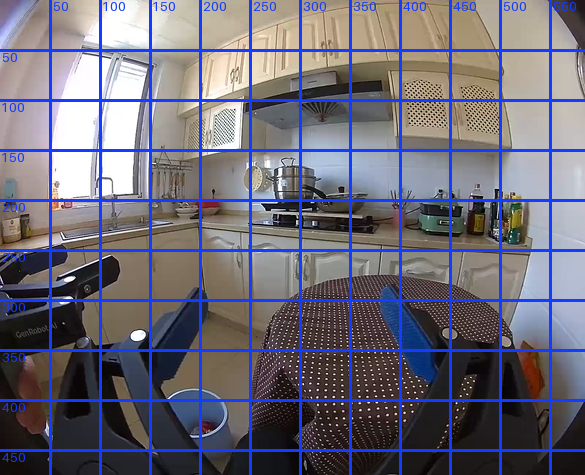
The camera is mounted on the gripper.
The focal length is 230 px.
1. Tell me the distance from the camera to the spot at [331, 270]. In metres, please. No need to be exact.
1.1
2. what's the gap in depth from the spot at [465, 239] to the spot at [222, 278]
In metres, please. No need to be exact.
0.6
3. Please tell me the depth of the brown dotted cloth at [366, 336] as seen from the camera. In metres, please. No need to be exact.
0.4
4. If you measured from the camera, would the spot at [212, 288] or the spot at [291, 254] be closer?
spot at [291, 254]
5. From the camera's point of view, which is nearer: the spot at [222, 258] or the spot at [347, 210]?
spot at [347, 210]
